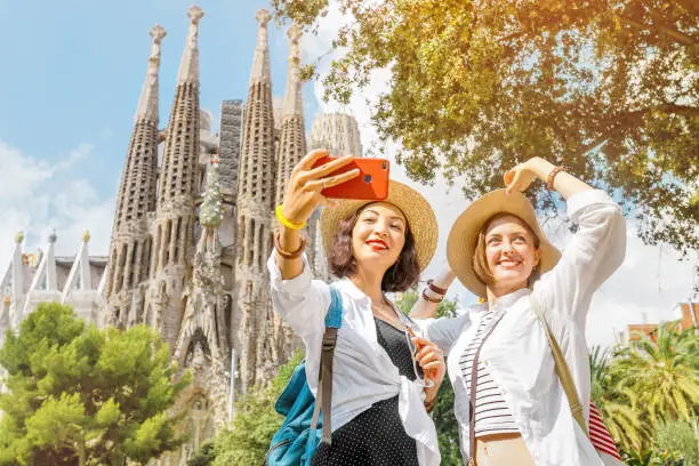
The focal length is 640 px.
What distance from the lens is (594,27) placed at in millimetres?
4918

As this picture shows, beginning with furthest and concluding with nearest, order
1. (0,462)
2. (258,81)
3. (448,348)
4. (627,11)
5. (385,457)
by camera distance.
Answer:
(258,81) → (0,462) → (627,11) → (448,348) → (385,457)

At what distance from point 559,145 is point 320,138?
43.2 metres

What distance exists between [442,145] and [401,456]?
4.07 m

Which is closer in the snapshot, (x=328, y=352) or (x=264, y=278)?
(x=328, y=352)

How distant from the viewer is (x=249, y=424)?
1964 cm

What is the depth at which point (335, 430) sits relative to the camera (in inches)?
88.8

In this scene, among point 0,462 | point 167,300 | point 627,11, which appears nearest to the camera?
point 627,11

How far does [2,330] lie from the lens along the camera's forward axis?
38.6 meters

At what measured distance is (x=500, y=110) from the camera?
18.7ft

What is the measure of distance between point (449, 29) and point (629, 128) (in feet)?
5.81

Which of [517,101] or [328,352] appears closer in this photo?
[328,352]

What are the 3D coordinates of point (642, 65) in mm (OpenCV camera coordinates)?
(2575, -1471, 5594)

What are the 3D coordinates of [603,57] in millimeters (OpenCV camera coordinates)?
(2090, -1442, 5234)

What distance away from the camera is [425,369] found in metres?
2.49

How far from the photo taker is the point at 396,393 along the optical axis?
7.80ft

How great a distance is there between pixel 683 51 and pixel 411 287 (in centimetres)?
374

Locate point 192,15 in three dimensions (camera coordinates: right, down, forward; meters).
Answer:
(-9.68, -13.41, 39.22)

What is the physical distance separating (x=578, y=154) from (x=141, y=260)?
100ft

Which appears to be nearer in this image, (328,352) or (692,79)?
(328,352)

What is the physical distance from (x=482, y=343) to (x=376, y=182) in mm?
795

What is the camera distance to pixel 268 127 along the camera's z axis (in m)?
35.5

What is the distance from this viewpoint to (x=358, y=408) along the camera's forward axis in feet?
7.57
